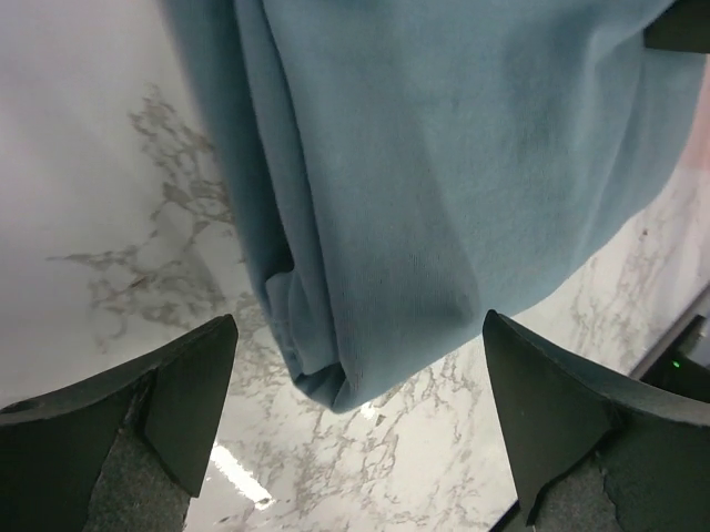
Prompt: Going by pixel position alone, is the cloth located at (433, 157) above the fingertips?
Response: yep

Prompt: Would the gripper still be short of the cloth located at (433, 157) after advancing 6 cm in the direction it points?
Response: nope

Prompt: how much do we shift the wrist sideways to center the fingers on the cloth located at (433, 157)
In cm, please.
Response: right: 2.5 cm

